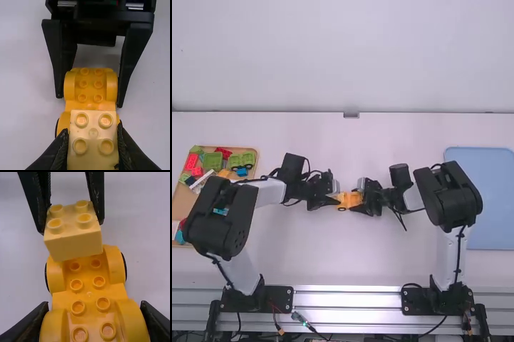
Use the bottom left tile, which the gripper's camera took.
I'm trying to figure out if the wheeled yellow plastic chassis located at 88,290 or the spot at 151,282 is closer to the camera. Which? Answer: the wheeled yellow plastic chassis located at 88,290
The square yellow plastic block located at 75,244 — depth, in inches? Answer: around 3.3 in
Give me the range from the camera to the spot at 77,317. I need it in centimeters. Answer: around 8.3 cm
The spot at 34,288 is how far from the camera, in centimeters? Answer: around 12.7 cm
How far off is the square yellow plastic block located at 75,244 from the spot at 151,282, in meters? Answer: around 0.080 m
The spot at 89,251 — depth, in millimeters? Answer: around 87 mm
